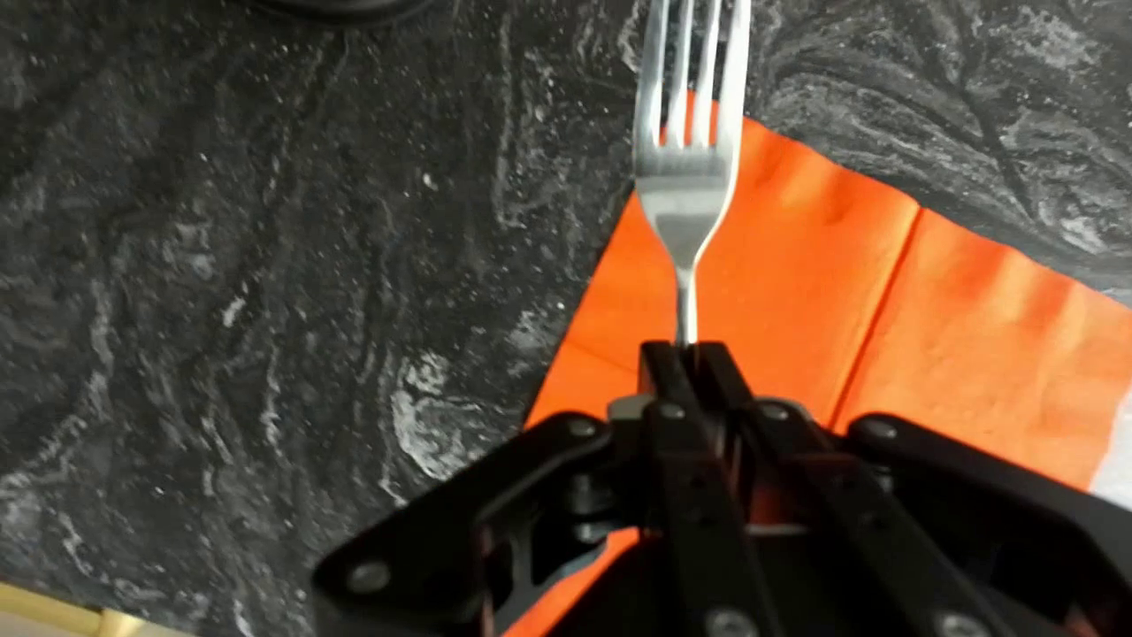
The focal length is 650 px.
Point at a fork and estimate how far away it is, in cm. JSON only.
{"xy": [685, 173], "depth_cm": 17.3}
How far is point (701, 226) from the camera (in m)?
0.173
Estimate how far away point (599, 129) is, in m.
0.287
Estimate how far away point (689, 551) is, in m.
0.081
